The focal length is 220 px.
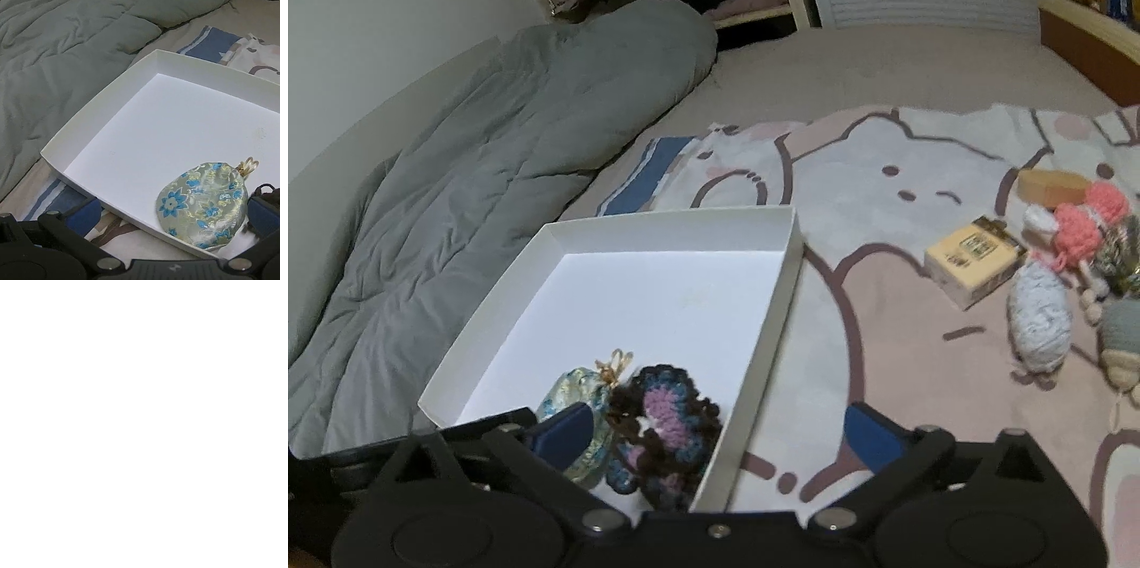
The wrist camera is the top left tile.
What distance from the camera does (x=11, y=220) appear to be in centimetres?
8.5

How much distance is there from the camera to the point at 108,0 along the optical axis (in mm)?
427

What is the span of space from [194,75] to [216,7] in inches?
20.91

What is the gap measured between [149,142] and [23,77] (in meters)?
0.227

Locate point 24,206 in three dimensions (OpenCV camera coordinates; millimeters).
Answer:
(-162, 88, 267)

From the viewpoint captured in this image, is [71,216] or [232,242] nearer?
[71,216]

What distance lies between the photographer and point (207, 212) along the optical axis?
0.634 feet

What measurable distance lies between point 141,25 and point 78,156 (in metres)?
0.341

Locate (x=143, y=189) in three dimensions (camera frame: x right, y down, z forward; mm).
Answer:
(4, 57, 253)

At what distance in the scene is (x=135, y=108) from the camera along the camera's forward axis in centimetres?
34.8

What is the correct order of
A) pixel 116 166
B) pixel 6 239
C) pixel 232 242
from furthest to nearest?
pixel 116 166 > pixel 232 242 > pixel 6 239

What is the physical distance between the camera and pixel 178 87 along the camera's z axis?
374 millimetres

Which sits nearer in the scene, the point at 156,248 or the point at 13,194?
the point at 156,248

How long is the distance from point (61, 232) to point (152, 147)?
21.8 centimetres

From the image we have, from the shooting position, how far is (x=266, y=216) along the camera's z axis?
4.01 inches

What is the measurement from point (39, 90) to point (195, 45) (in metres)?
0.366

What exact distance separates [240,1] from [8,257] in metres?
1.065

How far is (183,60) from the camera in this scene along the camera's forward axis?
0.362 m

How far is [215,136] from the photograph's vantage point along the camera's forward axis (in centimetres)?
29.2

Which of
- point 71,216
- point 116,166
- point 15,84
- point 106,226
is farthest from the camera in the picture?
point 15,84

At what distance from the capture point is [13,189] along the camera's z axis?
29.4 centimetres

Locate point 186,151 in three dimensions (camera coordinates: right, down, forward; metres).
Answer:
(0.059, 0.015, 0.281)

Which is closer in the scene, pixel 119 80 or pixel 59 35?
pixel 119 80
